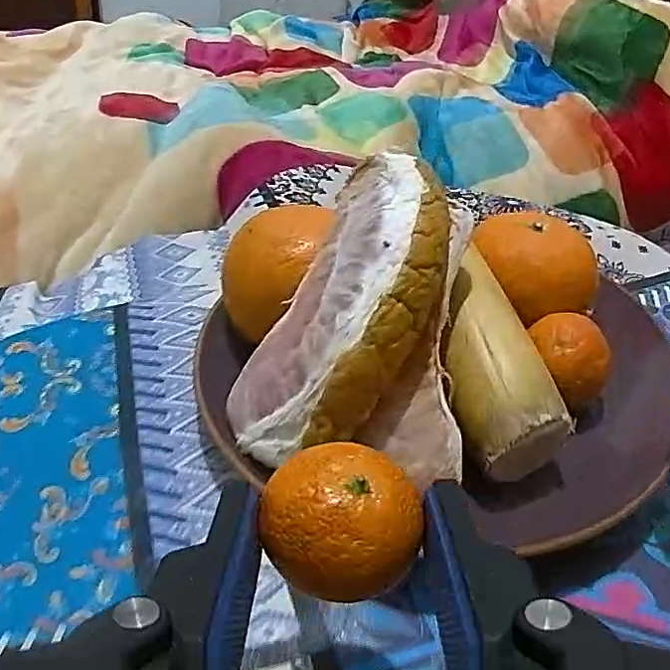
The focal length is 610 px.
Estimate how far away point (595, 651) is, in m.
0.07
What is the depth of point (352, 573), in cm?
10.7
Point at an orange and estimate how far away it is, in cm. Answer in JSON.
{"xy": [340, 512], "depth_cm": 10.9}
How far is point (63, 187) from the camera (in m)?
0.45
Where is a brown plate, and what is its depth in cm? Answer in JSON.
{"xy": [621, 449], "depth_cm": 20.6}
